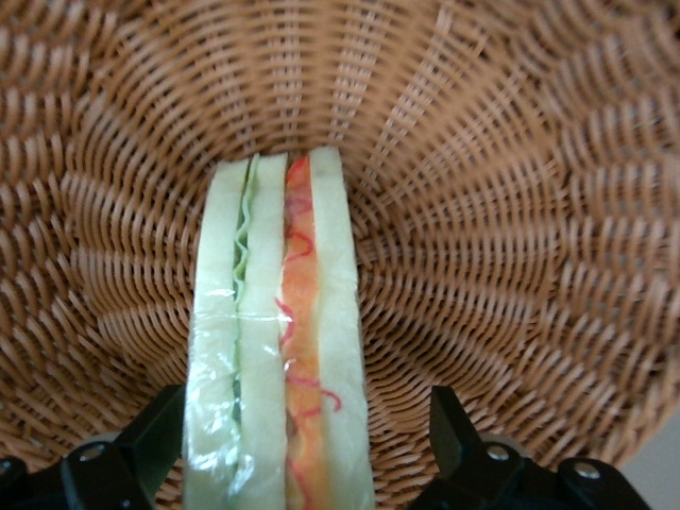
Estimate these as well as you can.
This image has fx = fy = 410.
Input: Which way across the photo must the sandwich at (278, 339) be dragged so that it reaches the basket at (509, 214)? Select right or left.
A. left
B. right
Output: B
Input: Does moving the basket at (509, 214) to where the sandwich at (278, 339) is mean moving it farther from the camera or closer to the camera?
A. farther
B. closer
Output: B
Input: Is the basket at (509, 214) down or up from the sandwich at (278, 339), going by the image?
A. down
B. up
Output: B
